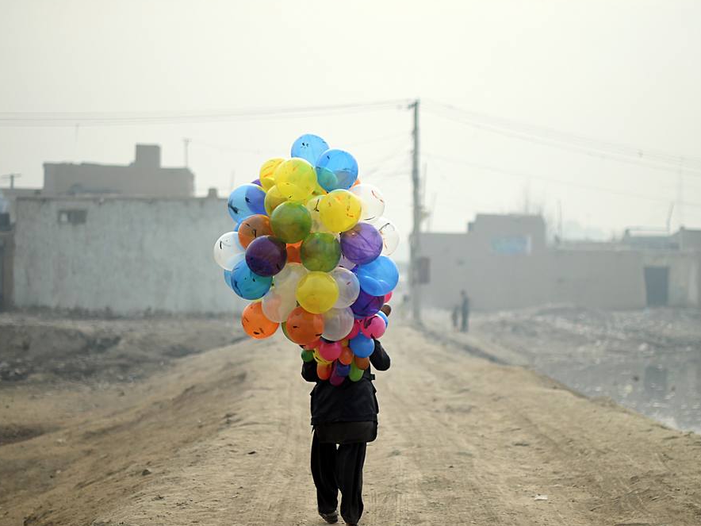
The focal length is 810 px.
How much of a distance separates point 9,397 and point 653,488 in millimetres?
15426

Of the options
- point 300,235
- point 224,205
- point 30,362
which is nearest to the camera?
point 300,235

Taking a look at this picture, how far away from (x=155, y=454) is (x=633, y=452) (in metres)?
5.79

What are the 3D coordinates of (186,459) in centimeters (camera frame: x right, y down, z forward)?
(-177, 213, 881)

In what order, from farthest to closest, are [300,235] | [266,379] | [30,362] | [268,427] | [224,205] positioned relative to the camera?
1. [224,205]
2. [30,362]
3. [266,379]
4. [268,427]
5. [300,235]

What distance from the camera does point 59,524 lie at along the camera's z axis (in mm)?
7743

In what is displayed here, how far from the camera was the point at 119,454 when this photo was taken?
1138 centimetres

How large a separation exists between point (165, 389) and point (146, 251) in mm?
16708

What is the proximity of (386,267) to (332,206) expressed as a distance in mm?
706

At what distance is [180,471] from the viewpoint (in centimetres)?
814

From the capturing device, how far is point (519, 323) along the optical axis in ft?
132

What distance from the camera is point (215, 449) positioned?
911cm

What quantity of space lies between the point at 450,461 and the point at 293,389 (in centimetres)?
548

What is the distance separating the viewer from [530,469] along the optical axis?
8770 mm

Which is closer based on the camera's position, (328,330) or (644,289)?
(328,330)

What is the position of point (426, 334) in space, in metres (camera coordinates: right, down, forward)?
(2.89, 2.72, 30.71)

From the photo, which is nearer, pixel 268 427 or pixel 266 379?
pixel 268 427

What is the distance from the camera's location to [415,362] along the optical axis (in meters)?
20.3

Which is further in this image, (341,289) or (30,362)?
(30,362)

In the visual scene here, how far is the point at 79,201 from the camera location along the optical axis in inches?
1374

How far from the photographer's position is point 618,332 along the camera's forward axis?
38987mm

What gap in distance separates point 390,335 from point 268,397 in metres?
14.5

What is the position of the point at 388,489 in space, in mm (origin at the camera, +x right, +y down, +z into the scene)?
(366, 2155, 7633)
